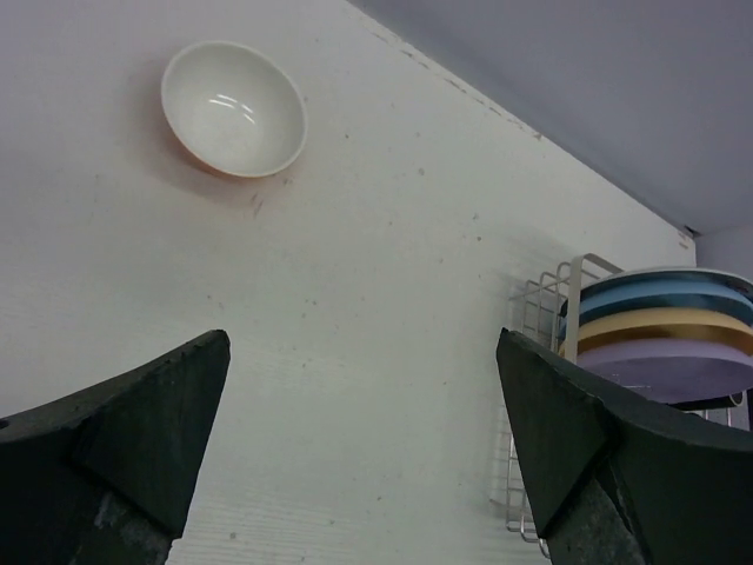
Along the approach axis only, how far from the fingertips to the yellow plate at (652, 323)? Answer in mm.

184 millimeters

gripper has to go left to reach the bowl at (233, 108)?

yep

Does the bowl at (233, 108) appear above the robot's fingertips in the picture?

yep

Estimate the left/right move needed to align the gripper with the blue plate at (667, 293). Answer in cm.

right by 28.7 centimeters

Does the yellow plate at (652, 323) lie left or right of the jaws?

right

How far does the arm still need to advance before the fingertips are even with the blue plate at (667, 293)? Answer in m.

0.208 meters

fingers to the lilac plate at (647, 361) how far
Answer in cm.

40.9 centimeters

